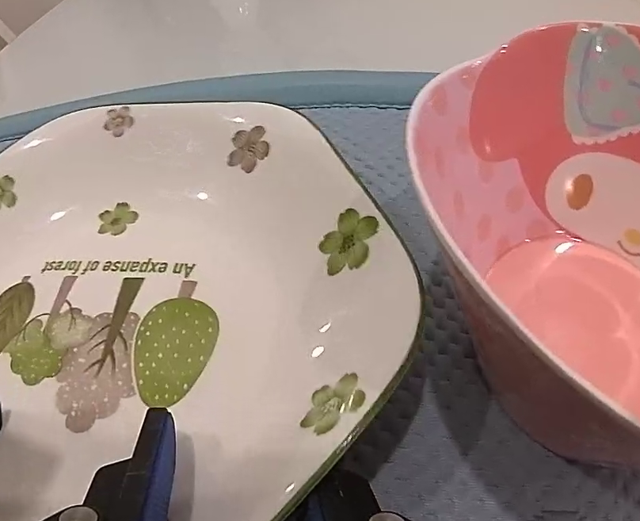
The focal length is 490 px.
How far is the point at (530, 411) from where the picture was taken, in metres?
0.098 m

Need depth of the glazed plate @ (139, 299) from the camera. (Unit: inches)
5.9 in

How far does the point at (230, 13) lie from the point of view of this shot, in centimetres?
37.8 cm

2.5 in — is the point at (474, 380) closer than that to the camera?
nope

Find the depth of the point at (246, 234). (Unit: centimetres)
15.9 cm

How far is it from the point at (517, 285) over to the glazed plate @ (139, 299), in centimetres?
12.2 cm

